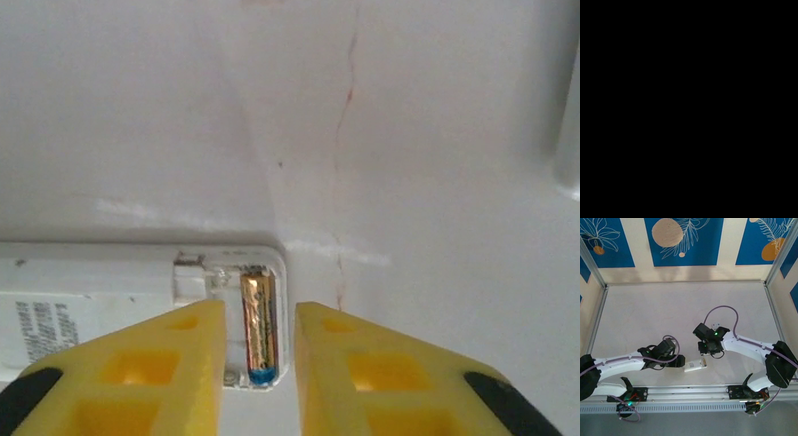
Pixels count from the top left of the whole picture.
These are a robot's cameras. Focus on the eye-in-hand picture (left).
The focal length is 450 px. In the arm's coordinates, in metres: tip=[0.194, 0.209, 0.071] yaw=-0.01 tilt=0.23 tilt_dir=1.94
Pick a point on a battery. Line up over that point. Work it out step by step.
Battery: pixel (257, 336)
Where the gripper would land: (276, 215)
Gap right in the image ≈ -0.005 m
Gap up in the image ≈ -0.039 m
Image right, in the arm's axes = (cos(yaw), sin(yaw)) = (cos(-0.01), sin(-0.01)) = (1.000, -0.010)
Image up, in the arm's axes = (-sin(yaw), cos(yaw)) = (0.010, 1.000)
Move = gap right × image right + gap up × image up = -0.005 × (1.000, -0.010) + (-0.039) × (0.010, 1.000) = (-0.005, -0.039) m
New position = tip + move = (0.194, 0.209) + (-0.005, -0.039) = (0.189, 0.170) m
Length of the move = √((-0.005)² + (-0.039)²) = 0.039 m
Lined up to begin with (within 0.02 m)? 0.039 ≥ 0.02, so no
